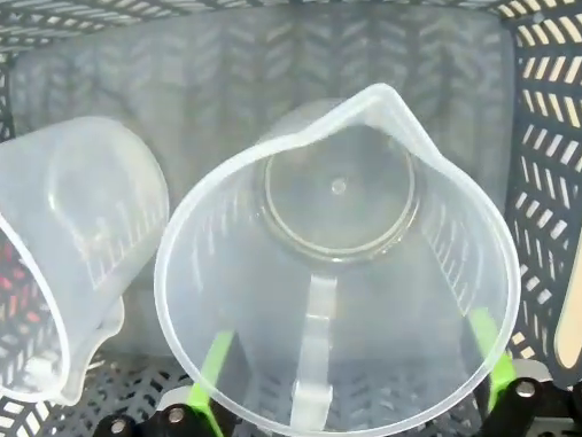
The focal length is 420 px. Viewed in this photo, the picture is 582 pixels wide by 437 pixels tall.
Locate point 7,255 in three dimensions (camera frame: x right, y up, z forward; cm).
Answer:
(-14.1, -1.8, 17.3)

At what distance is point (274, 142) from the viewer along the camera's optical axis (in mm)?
87

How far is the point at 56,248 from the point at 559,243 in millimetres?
189

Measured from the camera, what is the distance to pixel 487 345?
103 mm

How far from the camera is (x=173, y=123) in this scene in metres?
0.20

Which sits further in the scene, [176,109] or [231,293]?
[176,109]

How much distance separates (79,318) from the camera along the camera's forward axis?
0.407 feet

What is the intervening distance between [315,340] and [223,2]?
0.15m

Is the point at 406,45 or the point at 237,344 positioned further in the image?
the point at 406,45

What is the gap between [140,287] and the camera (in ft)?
0.79

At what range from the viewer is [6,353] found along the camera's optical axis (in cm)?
14.6

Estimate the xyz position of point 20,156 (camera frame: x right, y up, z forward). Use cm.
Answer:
(-9.8, 2.2, 12.8)

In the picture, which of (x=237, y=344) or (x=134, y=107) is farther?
(x=134, y=107)

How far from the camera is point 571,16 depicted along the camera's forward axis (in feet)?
0.37

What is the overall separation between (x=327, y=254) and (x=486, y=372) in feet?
0.40

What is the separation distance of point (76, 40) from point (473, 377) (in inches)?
9.08

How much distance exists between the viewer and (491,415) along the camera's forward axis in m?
0.08
